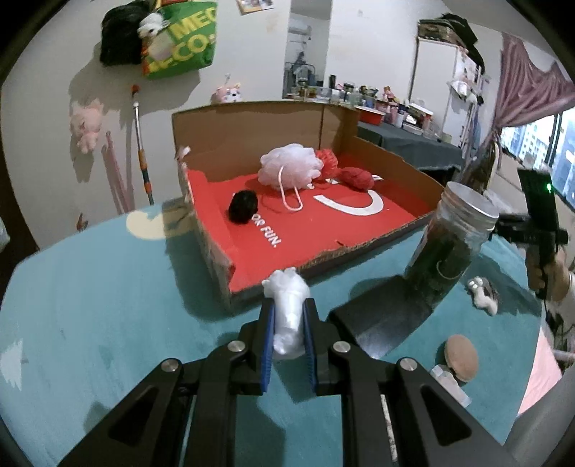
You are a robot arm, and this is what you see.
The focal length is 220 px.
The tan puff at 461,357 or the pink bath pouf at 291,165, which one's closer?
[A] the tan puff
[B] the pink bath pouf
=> A
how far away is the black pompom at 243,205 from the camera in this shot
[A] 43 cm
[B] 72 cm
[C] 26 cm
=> C
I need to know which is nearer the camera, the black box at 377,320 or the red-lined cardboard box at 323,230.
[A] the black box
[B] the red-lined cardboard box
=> A
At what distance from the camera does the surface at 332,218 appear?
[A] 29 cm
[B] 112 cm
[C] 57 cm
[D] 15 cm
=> A
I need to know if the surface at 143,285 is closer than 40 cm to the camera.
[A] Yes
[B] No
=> A
